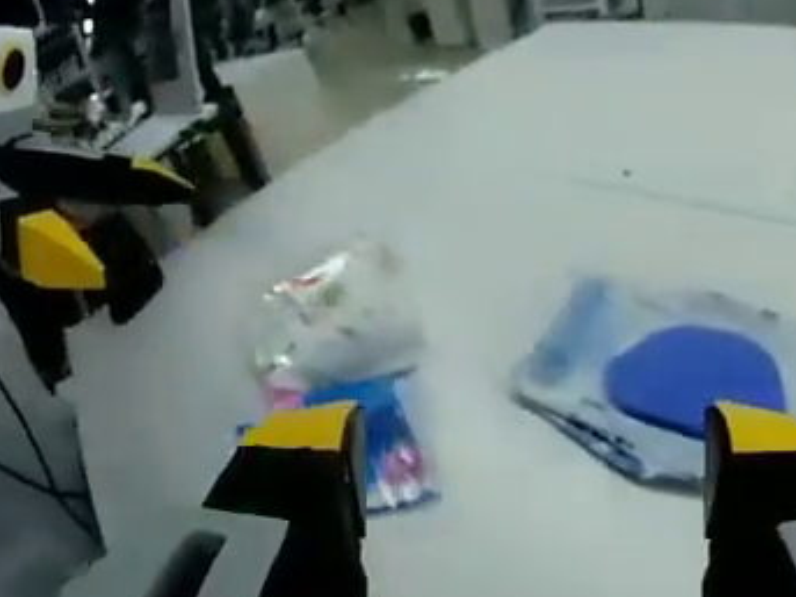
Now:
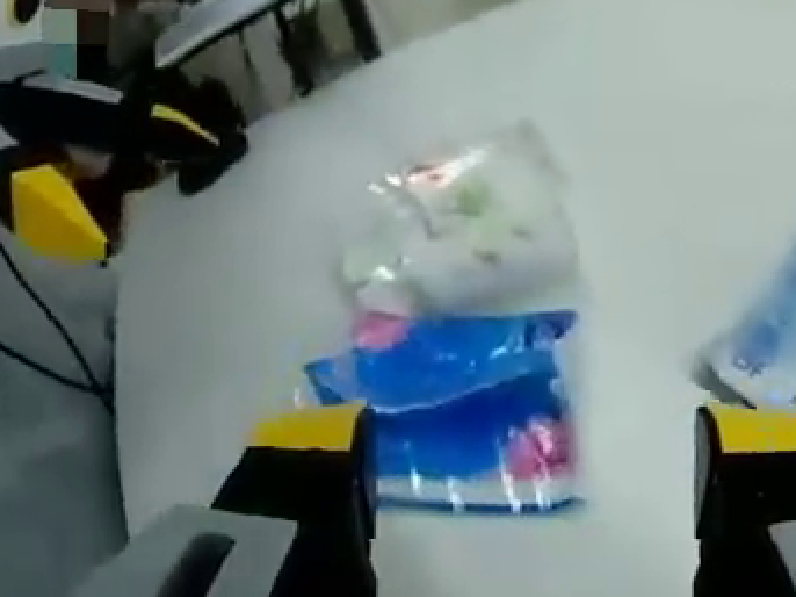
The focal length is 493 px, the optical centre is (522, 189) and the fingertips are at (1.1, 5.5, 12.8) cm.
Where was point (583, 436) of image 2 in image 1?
[433, 450]
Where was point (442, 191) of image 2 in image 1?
[313, 291]
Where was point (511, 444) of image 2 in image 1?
[383, 463]
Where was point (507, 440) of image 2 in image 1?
[380, 460]
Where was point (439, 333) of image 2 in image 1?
[327, 395]
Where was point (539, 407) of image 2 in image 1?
[397, 432]
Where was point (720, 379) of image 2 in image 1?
[524, 395]
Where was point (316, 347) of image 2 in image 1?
[244, 417]
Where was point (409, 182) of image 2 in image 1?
[290, 288]
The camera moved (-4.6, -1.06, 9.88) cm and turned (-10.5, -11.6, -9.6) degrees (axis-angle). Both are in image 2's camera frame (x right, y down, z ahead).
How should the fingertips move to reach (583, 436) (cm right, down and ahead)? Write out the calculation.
Match in image 1: (433, 450)
Lens distortion: too large to triangulate
Depth by eye ≈ 20.2 cm
Right of the camera ≈ 2.8 cm
Down from the camera ≈ 11.2 cm
From the fingertips = (right, down, depth) − fingertips = (2.8, 11.2, 20.2) − (1.1, 5.5, 12.8) = (1.7, 5.7, 7.4) cm
Is that point where the fingertips would close? no
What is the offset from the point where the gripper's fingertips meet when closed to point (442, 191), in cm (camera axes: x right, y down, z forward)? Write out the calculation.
Match in image 1: (313, 291)
Lens distortion: too large to triangulate
Depth by eye ≈ 28.0 cm
Right of the camera = (x − centre x) × depth / focal length = (442 − 522) × 28.0 / 493 = -4.5 cm
Down from the camera = (y − centre y) × depth / focal length = (191 − 189) × 28.0 / 493 = 0.1 cm
From the fingertips = (right, down, depth) − fingertips = (-4.5, 0.1, 28.0) − (1.1, 5.5, 12.8) = (-5.6, -5.4, 15.2) cm
Is that point where the fingertips would close? no
